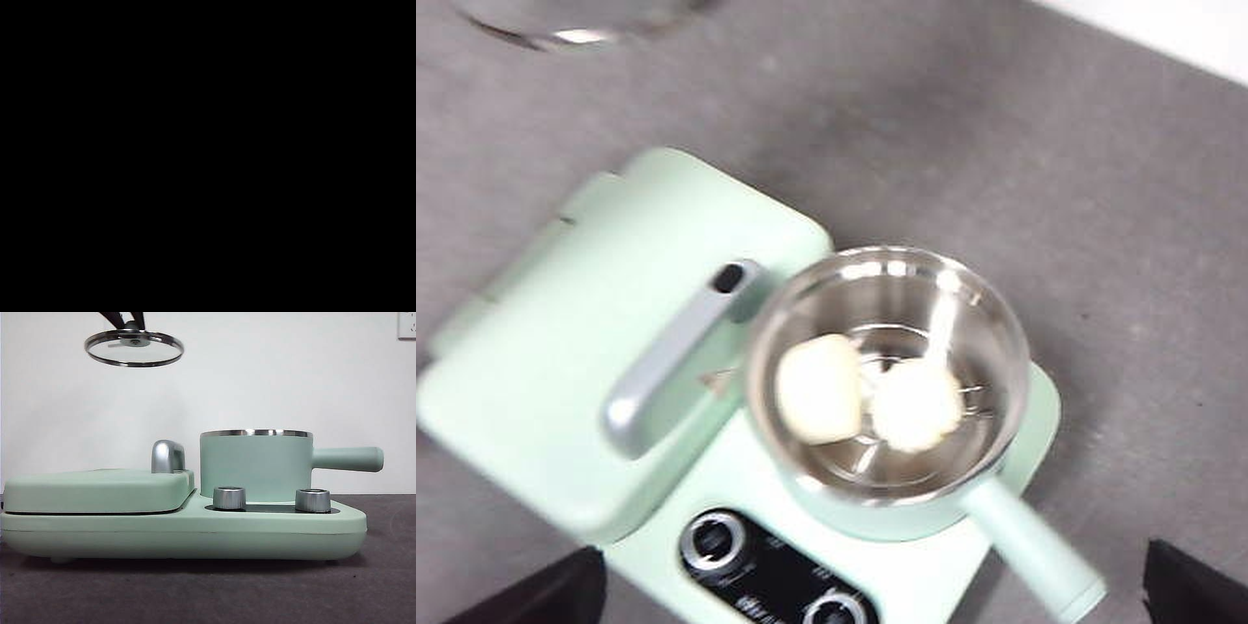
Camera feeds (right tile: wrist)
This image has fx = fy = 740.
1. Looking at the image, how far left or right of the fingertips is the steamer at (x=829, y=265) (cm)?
Left 2.5 centimetres.
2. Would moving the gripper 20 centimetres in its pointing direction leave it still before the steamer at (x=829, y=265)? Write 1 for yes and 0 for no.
1
